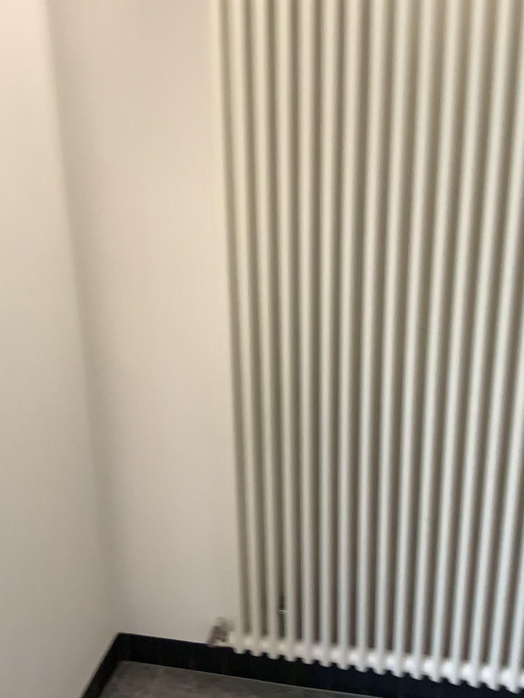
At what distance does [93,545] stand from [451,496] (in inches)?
36.2

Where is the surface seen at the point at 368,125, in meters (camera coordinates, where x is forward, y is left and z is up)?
(1.39, -0.21, 0.45)

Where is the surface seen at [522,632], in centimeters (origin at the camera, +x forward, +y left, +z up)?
(167, -63, -68)

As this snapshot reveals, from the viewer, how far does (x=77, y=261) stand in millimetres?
1682

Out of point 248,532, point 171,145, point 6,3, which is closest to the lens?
point 6,3

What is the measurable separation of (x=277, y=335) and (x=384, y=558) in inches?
24.3

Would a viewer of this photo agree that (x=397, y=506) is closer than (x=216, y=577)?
Yes

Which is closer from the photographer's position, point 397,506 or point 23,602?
point 23,602

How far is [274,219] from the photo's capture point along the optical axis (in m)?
1.49

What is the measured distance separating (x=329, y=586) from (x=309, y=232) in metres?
0.90

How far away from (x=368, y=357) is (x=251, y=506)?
1.63 feet

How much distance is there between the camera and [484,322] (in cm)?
147

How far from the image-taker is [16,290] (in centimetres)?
137

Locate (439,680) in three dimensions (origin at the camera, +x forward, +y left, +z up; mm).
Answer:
(1774, -452, -847)

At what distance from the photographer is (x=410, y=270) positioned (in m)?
1.48

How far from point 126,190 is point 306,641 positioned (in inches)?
48.7

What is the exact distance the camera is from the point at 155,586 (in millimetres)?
1955

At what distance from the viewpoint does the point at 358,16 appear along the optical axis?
132cm

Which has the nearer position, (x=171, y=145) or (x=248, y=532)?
(x=171, y=145)

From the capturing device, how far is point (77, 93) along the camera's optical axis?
1.57 m

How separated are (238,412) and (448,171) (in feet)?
2.39

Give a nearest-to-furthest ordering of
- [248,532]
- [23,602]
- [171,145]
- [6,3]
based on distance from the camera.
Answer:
1. [6,3]
2. [23,602]
3. [171,145]
4. [248,532]

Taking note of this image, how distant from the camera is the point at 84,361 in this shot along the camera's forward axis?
173cm
